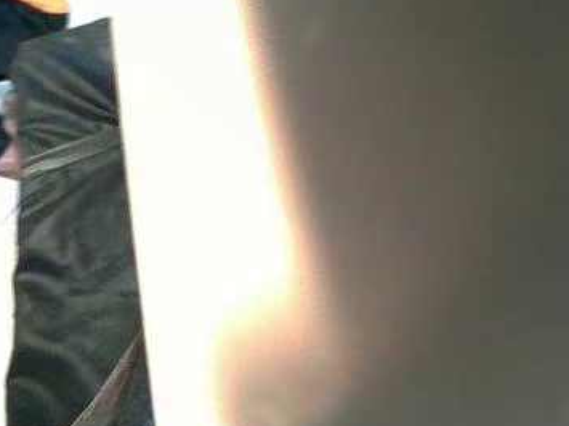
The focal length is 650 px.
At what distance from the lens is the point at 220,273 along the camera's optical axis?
0.046 m

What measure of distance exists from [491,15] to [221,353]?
30 mm

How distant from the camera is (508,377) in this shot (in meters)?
0.046

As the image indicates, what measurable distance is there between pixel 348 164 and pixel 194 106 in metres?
0.011

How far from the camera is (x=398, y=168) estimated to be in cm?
4.2

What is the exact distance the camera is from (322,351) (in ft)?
0.148

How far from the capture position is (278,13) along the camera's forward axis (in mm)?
39

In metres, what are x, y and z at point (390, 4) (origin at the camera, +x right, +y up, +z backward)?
(0.006, 0.012, -0.039)

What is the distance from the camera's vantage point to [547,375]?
46 millimetres

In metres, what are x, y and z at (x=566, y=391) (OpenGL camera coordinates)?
(0.021, -0.013, -0.046)

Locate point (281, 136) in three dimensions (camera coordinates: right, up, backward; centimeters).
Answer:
(0.0, 0.5, -4.1)

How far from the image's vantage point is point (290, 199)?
0.043 m

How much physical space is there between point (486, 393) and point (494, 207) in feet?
0.045

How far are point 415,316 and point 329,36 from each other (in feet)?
0.064

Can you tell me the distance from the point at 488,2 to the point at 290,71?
0.041 feet

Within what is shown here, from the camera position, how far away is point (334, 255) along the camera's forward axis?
43 millimetres

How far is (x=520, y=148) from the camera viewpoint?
0.138 feet
